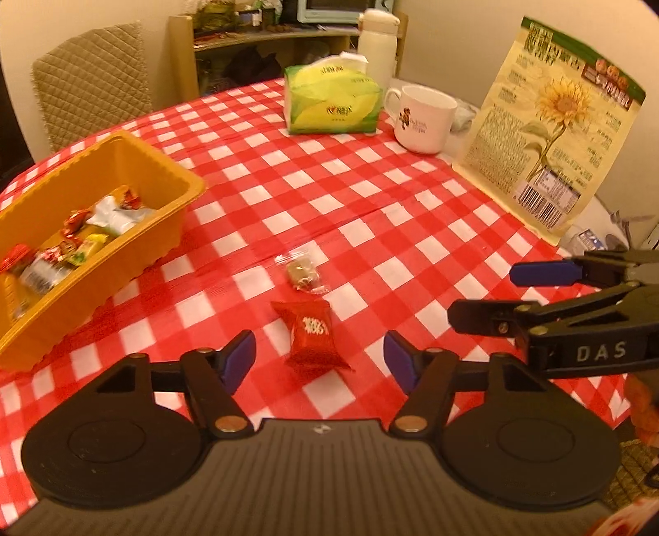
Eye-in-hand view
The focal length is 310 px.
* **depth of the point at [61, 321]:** 18.1 centimeters
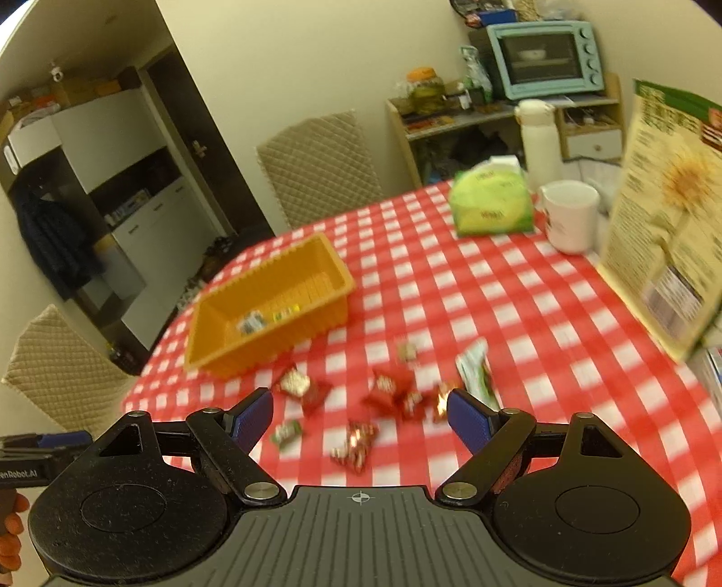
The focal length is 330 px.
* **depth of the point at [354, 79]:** 115.9 centimeters
